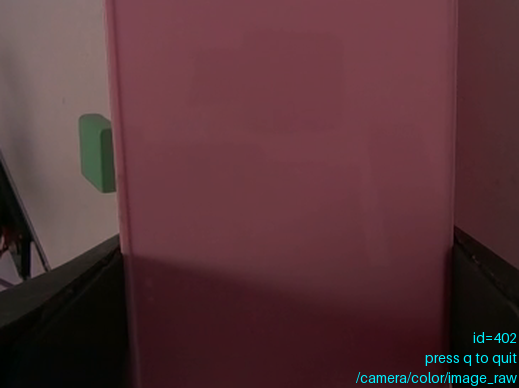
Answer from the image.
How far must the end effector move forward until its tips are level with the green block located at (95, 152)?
about 0.078 m

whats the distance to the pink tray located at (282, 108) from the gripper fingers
about 0.052 m

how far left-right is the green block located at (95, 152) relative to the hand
left 0.094 m

